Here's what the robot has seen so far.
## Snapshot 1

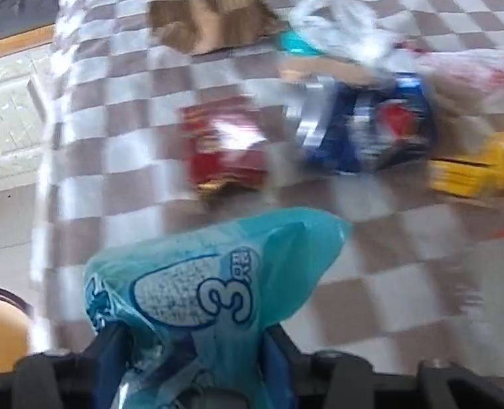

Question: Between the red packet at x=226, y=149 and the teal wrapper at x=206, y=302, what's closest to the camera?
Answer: Depth-wise, of the red packet at x=226, y=149 and the teal wrapper at x=206, y=302, the nearer is the teal wrapper.

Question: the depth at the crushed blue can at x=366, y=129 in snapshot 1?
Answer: The crushed blue can at x=366, y=129 in snapshot 1 lies at roughly 31.2 cm from the camera.

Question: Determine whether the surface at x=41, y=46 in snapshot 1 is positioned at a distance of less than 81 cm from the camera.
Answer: No

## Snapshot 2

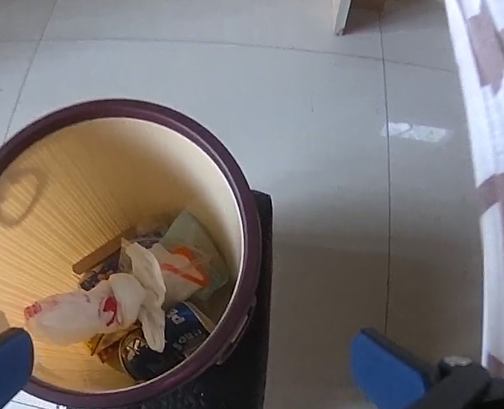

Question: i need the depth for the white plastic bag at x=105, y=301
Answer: The distance from the camera to the white plastic bag at x=105, y=301 comes out to 45.5 cm.

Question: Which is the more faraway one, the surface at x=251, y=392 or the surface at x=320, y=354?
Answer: Of the surface at x=251, y=392 and the surface at x=320, y=354, the one farther from the camera is the surface at x=320, y=354.

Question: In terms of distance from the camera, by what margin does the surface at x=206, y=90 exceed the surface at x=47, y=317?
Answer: The additional distance from the camera to the surface at x=206, y=90, beyond the surface at x=47, y=317, is 57.3 cm.

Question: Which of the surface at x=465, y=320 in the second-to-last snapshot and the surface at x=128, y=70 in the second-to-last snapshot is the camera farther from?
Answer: Measured from the camera, the farther of the surface at x=465, y=320 in the second-to-last snapshot and the surface at x=128, y=70 in the second-to-last snapshot is the surface at x=128, y=70 in the second-to-last snapshot.

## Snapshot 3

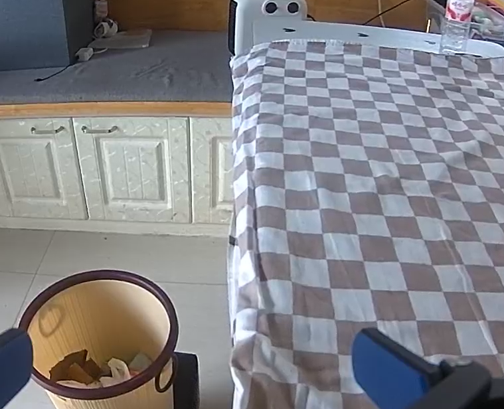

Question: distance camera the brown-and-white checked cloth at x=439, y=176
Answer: As far as I can tell, the brown-and-white checked cloth at x=439, y=176 is 61.6 cm from the camera.

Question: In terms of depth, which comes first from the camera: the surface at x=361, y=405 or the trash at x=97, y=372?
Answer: Weighing the surface at x=361, y=405 against the trash at x=97, y=372 for camera distance, the nearer is the surface at x=361, y=405.

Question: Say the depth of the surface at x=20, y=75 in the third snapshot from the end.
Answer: The depth of the surface at x=20, y=75 in the third snapshot from the end is 106.0 cm.

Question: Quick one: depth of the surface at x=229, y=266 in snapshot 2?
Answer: The camera sees the surface at x=229, y=266 in snapshot 2 at a depth of 53.1 cm.

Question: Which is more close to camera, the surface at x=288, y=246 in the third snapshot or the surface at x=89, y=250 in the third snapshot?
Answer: Of the two, the surface at x=288, y=246 in the third snapshot and the surface at x=89, y=250 in the third snapshot, the one nearest the camera is the surface at x=288, y=246 in the third snapshot.

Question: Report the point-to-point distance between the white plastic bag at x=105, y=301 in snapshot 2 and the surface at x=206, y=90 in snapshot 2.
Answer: The Euclidean distance from the white plastic bag at x=105, y=301 in snapshot 2 to the surface at x=206, y=90 in snapshot 2 measures 61.8 cm.

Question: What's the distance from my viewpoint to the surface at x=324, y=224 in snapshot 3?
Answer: From where the picture was taken, the surface at x=324, y=224 in snapshot 3 is about 52.0 cm away.

